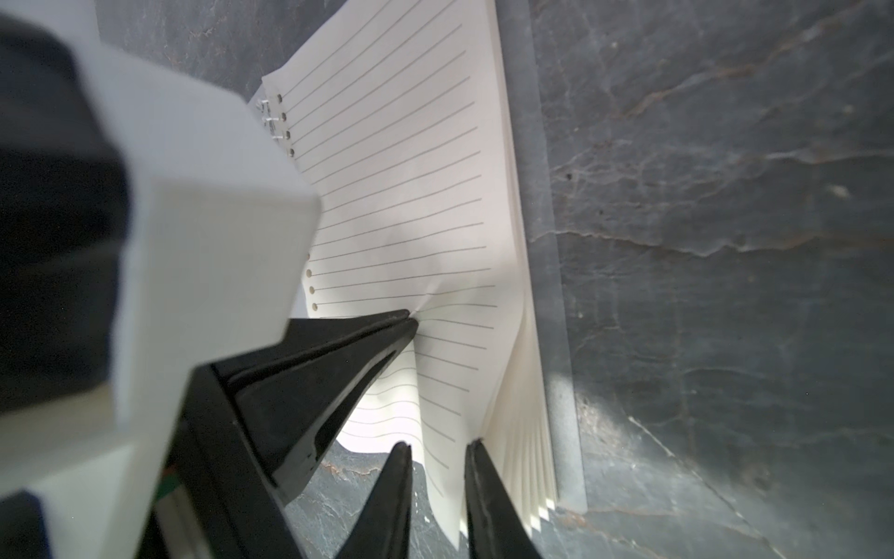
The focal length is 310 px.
**Question:** Work out how far the gripper fingertips are from the notebook. Answer in cm. Tell me briefly.
**Answer:** Distance from the fingertips to the notebook: 13.1 centimetres.

